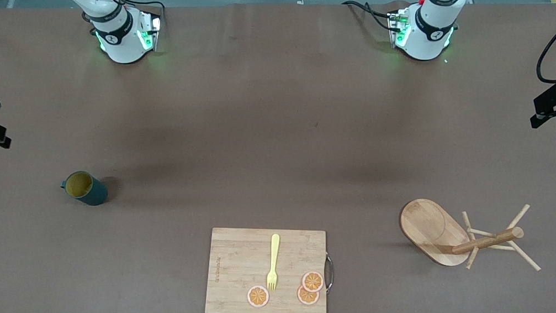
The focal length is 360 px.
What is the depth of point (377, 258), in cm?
103.7
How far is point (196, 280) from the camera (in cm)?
103.0
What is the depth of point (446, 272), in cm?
102.2
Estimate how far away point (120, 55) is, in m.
1.259
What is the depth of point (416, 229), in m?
1.059
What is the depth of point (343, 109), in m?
1.212
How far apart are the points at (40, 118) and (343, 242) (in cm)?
107.0
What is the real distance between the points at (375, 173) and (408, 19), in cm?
56.5
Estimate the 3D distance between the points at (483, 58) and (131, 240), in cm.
131.8
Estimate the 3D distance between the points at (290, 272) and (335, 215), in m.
0.215
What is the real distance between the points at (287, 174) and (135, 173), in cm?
47.8
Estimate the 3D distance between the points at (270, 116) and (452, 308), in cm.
77.5
